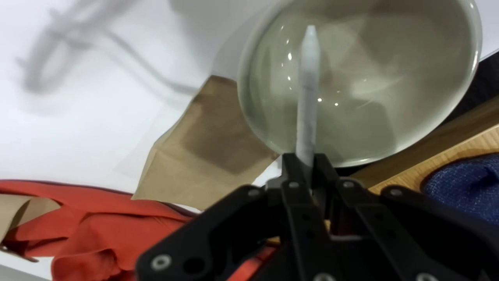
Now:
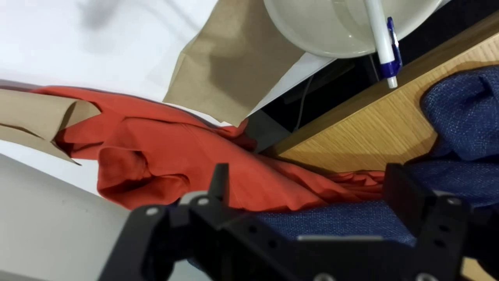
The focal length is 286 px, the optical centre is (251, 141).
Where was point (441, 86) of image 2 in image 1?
[442, 173]
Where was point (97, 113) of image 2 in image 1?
[56, 207]
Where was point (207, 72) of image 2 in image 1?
[183, 165]
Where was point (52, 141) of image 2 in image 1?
[1, 245]
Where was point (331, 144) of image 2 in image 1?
hidden
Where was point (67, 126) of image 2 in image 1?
[19, 224]
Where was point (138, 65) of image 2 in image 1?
[103, 159]
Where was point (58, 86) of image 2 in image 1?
[9, 180]
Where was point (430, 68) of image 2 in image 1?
[429, 154]
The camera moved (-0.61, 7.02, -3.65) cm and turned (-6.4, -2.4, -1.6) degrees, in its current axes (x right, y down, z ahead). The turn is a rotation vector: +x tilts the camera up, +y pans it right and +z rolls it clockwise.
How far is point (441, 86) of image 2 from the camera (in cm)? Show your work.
Match in image 1: (442, 173)
Lens distortion: small
With the camera's turn undone = (442, 173) rotated by (6.4, 2.4, 1.6) degrees = (458, 147)
Parallax in y = 147 − 86 = 61 px
Pixels from centre = 147 − 141 = 6 px
Depth = (focal length × move down − pixels from centre × move ahead) ÷ parallax = (286 × 7.02 − 6 × (-3.65)) ÷ 61 = (2007.72 − (-21.9)) ÷ 61 = 2029.62 ÷ 61 = 33.3 cm
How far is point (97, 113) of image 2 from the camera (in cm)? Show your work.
Match in image 1: (56, 207)
Lens distortion: small
With the camera's turn undone = (56, 207) rotated by (6.4, 2.4, 1.6) degrees = (75, 168)
Parallax in y = 168 − 113 = 55 px
Pixels from centre = 168 − 141 = 27 px
Depth = (focal length × move down − pixels from centre × move ahead) ÷ parallax = (286 × 7.02 − 27 × (-3.65)) ÷ 55 = (2007.72 − (-98.55)) ÷ 55 = 2106.27 ÷ 55 = 38.3 cm
